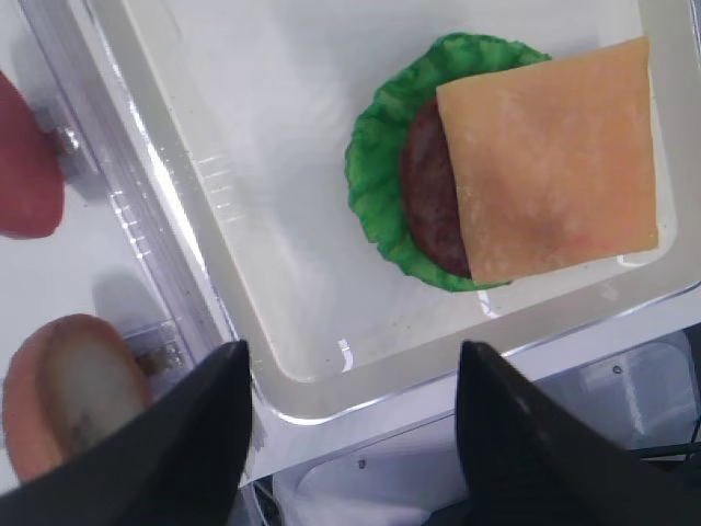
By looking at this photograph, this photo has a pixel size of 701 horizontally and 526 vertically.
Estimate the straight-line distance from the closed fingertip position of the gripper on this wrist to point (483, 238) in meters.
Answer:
0.12

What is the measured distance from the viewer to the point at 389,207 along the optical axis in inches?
9.84

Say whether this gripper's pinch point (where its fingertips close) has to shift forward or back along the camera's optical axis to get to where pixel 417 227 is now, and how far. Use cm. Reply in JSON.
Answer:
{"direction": "forward", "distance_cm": 11.4}

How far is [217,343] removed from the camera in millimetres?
279

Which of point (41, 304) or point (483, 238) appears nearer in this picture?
point (483, 238)

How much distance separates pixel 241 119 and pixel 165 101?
0.114 ft

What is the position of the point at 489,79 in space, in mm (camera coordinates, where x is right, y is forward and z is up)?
(54, 212, 63)

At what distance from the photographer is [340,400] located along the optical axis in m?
0.29

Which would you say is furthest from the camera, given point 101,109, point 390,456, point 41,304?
point 390,456

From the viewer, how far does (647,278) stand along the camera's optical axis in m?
0.29

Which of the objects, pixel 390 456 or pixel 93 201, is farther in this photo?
pixel 390 456

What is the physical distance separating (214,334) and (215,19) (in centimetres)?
15.3

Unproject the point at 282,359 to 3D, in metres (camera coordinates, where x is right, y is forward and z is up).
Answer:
(-0.037, 0.285, -0.064)

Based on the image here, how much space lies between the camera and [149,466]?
0.232 feet

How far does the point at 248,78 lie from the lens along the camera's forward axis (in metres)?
0.25

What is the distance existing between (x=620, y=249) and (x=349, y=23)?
156 mm

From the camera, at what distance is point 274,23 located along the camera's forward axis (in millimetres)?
247

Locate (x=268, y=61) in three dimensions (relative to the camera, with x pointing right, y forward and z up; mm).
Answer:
(-39, 251, 82)

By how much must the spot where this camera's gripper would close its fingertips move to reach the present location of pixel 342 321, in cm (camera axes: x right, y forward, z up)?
(-0.6, 16.4, -1.6)

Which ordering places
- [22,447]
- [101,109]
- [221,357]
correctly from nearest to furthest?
[221,357], [22,447], [101,109]

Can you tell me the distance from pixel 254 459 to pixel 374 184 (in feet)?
0.55

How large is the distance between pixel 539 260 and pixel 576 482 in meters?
0.17

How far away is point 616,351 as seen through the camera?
0.31 meters

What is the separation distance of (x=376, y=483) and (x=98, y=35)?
469 millimetres

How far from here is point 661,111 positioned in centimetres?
27.7

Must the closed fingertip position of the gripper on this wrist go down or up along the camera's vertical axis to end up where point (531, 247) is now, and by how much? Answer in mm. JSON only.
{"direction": "up", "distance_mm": 24}

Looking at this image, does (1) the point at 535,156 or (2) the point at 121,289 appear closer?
(1) the point at 535,156
